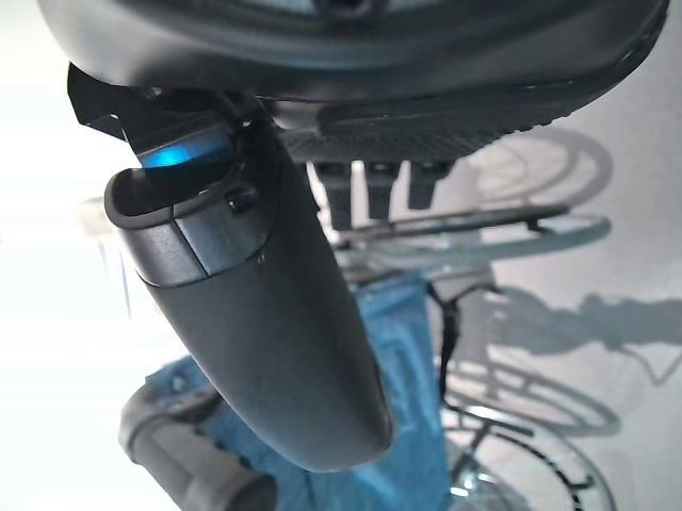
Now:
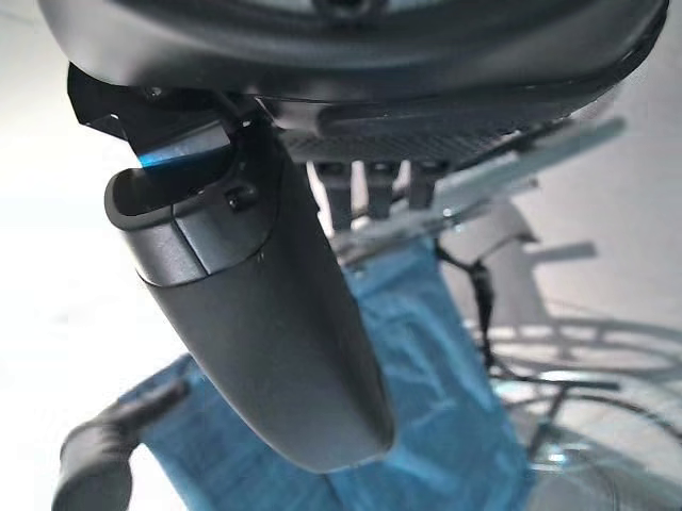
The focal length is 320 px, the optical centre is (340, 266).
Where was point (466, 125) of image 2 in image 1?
on the gripper
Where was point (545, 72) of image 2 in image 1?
on the gripper
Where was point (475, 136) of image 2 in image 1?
on the gripper
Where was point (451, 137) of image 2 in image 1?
on the gripper
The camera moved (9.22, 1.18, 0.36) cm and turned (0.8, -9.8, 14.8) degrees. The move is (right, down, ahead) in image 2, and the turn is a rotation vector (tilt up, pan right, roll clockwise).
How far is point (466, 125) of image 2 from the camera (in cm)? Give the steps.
In image 1: it moves with the camera, so can't triangulate
Depth by eye ≈ 6.5 cm
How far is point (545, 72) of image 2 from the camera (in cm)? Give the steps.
In image 1: it moves with the camera, so can't triangulate
Depth by eye ≈ 5.7 cm
